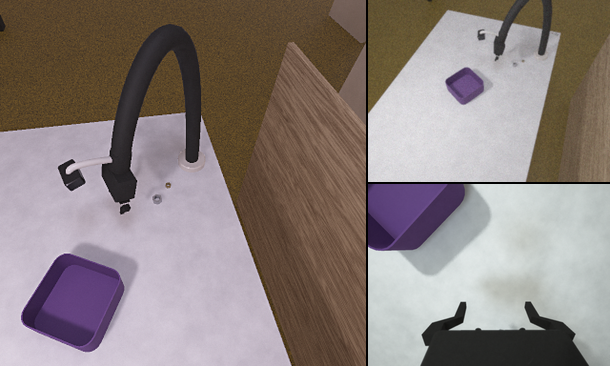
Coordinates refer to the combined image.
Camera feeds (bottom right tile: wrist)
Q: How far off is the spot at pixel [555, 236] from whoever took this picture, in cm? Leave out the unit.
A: 22.7
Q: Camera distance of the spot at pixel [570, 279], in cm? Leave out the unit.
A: 24.3
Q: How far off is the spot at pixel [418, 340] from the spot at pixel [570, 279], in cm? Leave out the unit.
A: 35.1
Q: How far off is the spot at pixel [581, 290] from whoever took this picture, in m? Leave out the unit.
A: 0.247
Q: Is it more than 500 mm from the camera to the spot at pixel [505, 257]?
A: no
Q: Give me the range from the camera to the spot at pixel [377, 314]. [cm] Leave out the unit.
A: 27.3
